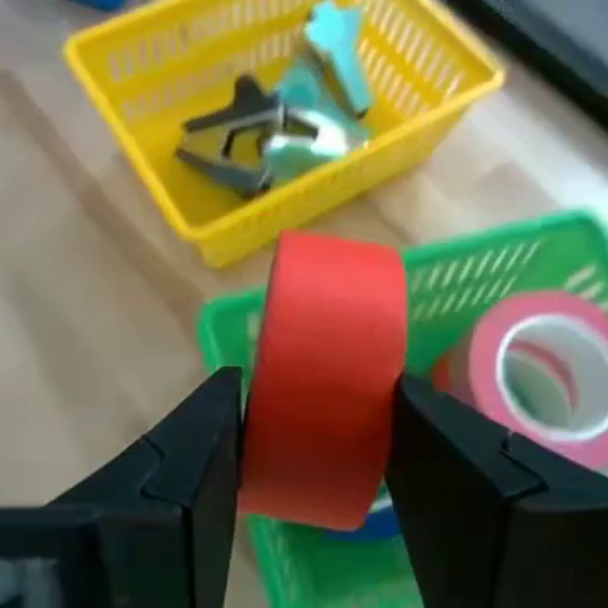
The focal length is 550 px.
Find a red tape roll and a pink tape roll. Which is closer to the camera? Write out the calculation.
Red tape roll: at (335, 314), depth ≈ 10.1 cm
Pink tape roll: at (586, 421), depth ≈ 17.2 cm
Comparison: 10.1 < 17.2
Answer: red tape roll
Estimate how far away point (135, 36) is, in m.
0.237
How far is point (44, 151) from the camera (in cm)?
27.3
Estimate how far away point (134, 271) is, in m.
0.249
